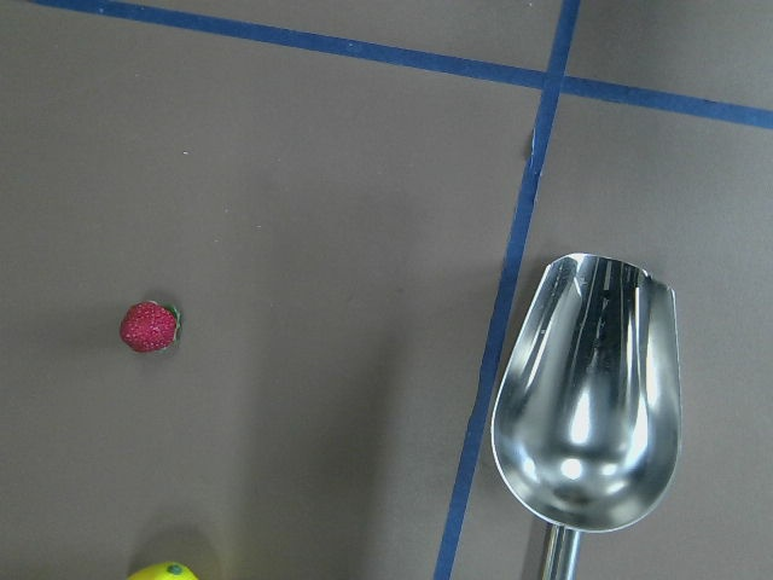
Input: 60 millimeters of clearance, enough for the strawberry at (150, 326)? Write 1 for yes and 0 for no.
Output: 1
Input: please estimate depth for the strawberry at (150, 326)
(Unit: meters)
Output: Approx. 0.335 meters.
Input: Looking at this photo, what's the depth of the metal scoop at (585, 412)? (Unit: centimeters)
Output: Approx. 31.0 centimeters.
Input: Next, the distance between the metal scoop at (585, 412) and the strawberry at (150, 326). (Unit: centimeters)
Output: Approx. 25.7 centimeters.
